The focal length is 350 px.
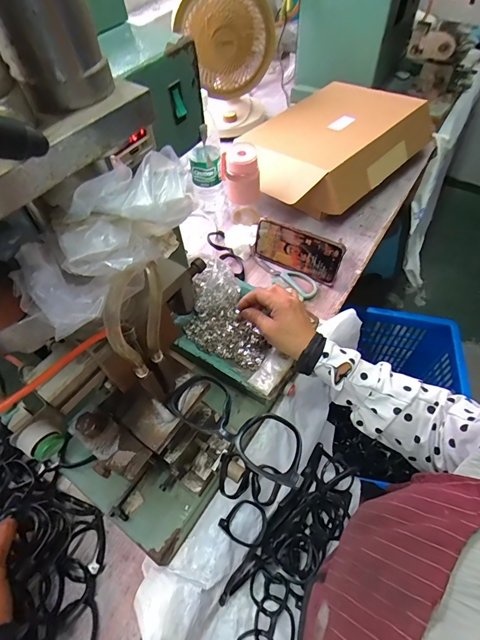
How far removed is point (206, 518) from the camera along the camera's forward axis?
426mm

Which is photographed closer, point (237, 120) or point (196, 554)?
point (196, 554)

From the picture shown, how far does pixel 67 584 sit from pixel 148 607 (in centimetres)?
10.7

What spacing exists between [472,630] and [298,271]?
1.742 feet

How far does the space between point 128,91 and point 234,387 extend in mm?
382

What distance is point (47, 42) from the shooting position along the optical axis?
13.8 cm

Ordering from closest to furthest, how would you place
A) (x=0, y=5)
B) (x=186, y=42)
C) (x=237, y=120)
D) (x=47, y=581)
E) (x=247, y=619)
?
(x=0, y=5)
(x=186, y=42)
(x=47, y=581)
(x=247, y=619)
(x=237, y=120)

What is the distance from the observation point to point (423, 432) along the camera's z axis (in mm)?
394

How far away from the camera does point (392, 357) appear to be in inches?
46.48

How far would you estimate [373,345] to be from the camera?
1163 millimetres

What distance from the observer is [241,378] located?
459mm

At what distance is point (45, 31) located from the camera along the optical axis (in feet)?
0.443

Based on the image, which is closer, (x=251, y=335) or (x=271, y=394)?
(x=271, y=394)

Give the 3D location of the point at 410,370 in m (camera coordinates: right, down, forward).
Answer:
(0.587, 0.172, 1.193)

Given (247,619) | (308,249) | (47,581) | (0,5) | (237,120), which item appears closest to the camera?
(0,5)

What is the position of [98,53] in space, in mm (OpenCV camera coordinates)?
(-62, -117, 153)

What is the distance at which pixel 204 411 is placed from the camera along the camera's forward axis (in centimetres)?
38.4

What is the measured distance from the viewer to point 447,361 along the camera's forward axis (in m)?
0.968

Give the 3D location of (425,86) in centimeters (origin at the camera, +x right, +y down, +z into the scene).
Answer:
(54.2, -68.3, 101.5)

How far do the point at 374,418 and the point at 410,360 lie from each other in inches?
33.63

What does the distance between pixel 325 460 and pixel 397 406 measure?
210 millimetres

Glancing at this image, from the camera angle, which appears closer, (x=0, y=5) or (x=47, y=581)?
(x=0, y=5)

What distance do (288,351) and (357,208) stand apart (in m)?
0.468
